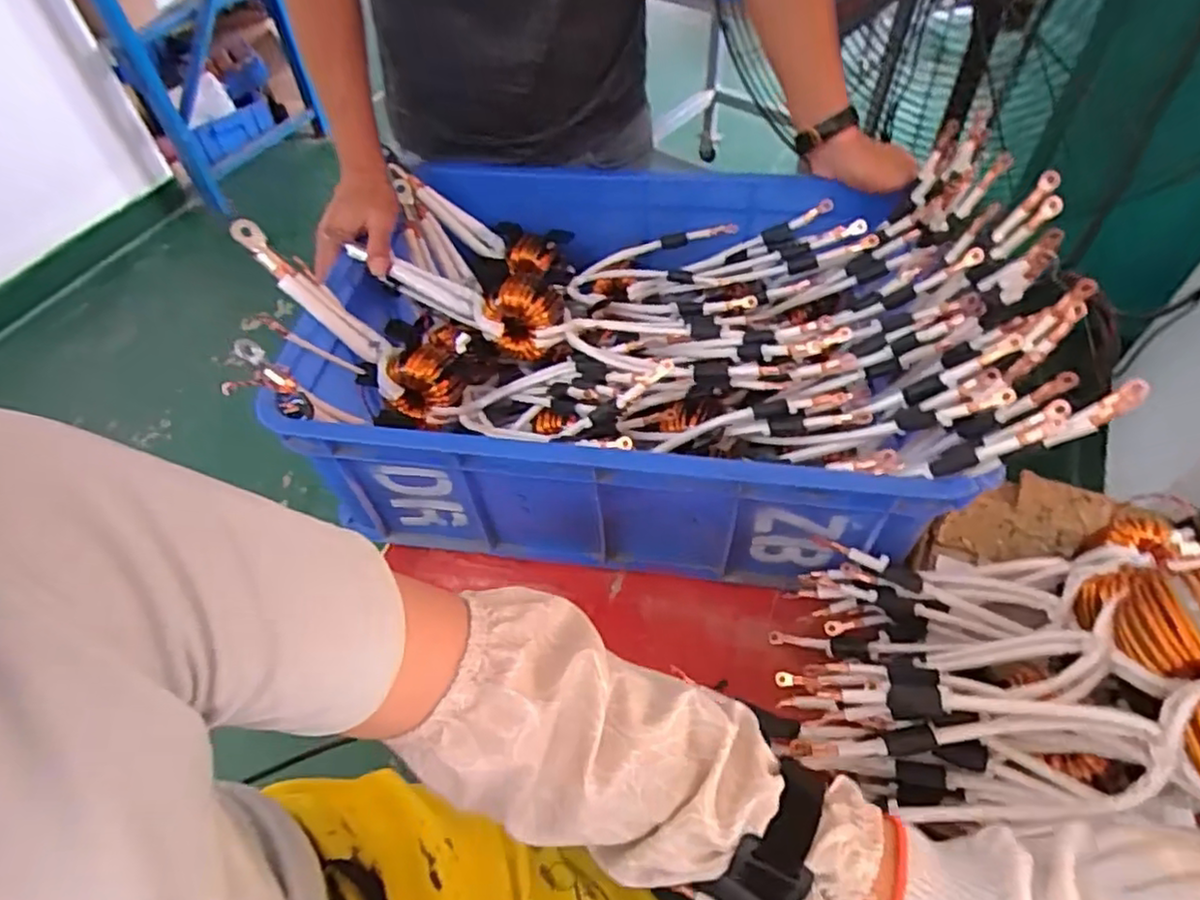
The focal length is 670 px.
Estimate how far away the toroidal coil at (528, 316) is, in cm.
70.5
